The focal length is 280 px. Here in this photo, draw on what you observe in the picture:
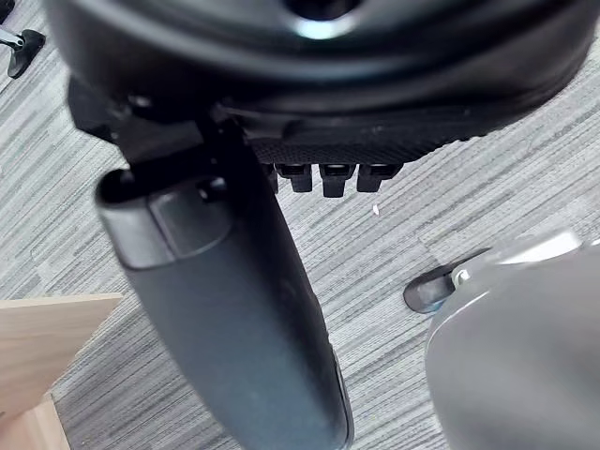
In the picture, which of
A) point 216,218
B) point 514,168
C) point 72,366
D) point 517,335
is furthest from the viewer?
point 72,366

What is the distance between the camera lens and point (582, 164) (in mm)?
493

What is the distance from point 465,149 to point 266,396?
608 mm

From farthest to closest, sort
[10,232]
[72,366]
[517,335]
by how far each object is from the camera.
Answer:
[10,232] → [72,366] → [517,335]

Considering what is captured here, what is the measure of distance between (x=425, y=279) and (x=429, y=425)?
28.0 centimetres

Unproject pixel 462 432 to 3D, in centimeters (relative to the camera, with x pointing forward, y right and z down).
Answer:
(17.6, 9.8, 12.9)

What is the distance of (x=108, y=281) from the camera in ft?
2.556

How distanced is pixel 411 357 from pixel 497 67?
0.607 meters

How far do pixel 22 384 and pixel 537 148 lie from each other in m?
1.191

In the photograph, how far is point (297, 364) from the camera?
6.6cm

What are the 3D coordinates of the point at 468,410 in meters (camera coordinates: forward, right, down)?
(0.178, 0.103, 0.115)

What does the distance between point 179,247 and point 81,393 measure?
1.070m

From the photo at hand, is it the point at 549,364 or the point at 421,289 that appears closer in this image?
the point at 549,364

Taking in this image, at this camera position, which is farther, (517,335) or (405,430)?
(405,430)

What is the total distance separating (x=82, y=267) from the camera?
810 mm

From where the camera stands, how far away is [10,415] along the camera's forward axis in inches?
26.44

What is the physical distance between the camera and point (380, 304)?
0.578m

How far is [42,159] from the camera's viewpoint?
89.5 cm

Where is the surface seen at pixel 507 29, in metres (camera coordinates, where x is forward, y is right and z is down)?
(0.043, 0.031, -0.030)

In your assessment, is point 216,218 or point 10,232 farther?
point 10,232

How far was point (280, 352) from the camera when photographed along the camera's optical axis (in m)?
0.063

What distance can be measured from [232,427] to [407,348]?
57.1 centimetres

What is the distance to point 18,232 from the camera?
905 millimetres
